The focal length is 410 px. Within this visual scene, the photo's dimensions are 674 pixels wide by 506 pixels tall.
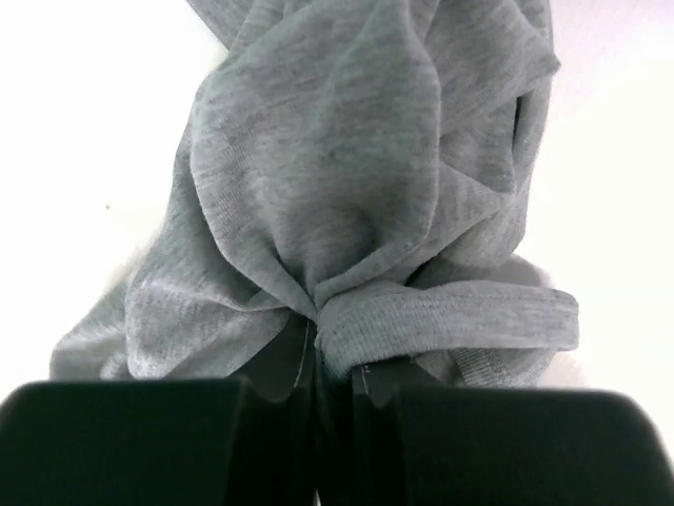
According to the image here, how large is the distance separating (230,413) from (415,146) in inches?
3.20

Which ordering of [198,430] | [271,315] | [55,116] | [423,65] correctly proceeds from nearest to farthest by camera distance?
[198,430] → [423,65] → [271,315] → [55,116]

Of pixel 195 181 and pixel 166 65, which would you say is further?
pixel 166 65

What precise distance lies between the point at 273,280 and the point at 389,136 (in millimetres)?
50

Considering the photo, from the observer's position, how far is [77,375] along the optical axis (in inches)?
6.71

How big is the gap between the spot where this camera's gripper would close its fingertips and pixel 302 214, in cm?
5.0

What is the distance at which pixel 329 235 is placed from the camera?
0.365ft

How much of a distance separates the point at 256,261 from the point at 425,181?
0.168ft

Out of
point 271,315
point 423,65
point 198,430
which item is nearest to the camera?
point 198,430

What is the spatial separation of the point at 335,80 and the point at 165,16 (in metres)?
0.088

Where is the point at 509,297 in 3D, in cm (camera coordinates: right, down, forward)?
(4.4, 1.0, 10.5)

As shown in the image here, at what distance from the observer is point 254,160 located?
10.5cm

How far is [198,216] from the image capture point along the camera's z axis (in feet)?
0.417

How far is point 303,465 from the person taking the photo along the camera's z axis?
0.204ft

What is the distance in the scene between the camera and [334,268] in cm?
11.3

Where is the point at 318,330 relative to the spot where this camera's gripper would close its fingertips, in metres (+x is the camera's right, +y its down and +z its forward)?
(-0.004, 0.001, -0.043)

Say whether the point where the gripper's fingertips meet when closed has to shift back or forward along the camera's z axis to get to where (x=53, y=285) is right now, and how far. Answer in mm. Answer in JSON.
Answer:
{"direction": "forward", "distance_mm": 21}

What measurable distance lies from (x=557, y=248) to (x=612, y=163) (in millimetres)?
34

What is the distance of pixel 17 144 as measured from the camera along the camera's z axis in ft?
0.519

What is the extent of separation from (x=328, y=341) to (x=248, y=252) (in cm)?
3.9

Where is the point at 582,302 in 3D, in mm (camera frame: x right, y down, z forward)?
(93, 16, 154)

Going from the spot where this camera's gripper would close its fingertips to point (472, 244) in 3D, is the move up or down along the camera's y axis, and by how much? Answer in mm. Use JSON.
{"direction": "up", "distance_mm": 22}

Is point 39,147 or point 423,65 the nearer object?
point 423,65

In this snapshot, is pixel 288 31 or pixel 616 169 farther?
pixel 616 169

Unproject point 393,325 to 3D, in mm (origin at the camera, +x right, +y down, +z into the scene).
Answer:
(12, 15, 91)

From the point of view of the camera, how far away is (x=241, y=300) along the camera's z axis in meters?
0.128

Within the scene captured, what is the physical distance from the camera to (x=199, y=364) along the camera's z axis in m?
0.138
